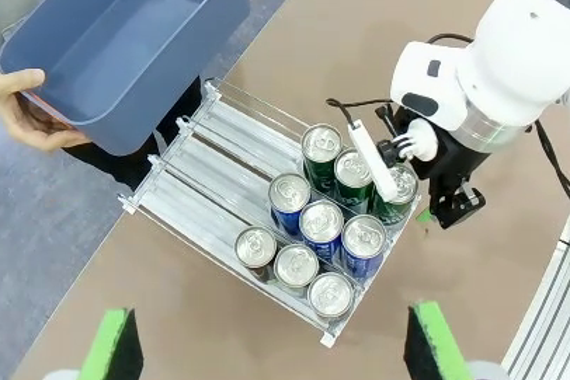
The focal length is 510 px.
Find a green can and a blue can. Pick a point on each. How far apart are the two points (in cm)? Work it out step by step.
Green can: pixel (320, 143), depth ~ 61.6 cm
Blue can: pixel (364, 239), depth ~ 56.2 cm
Difference in the image plane ~ 11.8 cm
Depth difference = 61.6 - 56.2 = 5.4 cm
Total distance = sqrt(difference in the image plane**2 + depth difference**2) = sqrt(11.8**2 + 5.4**2) = 13.0 cm
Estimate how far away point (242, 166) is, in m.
0.771
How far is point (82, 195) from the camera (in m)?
1.799
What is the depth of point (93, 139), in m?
0.490
